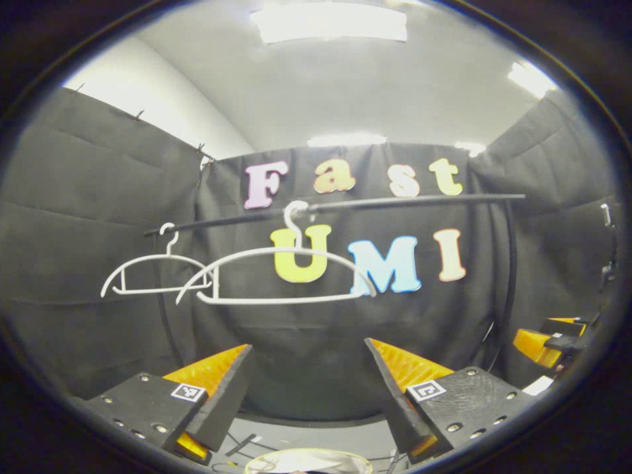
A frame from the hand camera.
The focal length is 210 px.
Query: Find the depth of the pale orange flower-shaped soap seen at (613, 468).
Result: not in the image
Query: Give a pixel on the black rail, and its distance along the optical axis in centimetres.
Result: (412, 201), 33.7cm
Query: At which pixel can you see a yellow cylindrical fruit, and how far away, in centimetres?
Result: can't see any yellow cylindrical fruit
